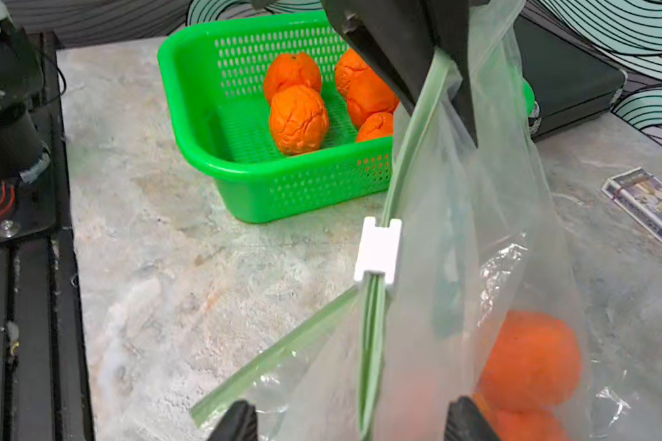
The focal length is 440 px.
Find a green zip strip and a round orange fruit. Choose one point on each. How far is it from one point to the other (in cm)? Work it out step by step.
Green zip strip: at (441, 69), depth ~ 14.9 cm
Round orange fruit: at (296, 113), depth ~ 46.6 cm
Gap in the image plane ~ 8.3 cm
Depth gap = 46.6 - 14.9 = 31.7 cm
Distance = sqrt(gap in the image plane**2 + depth gap**2) = sqrt(8.3**2 + 31.7**2) = 32.8 cm
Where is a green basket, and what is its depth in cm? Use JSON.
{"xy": [218, 55], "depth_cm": 52.8}
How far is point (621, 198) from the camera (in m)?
0.528
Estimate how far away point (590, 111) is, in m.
0.611
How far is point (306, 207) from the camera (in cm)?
44.5
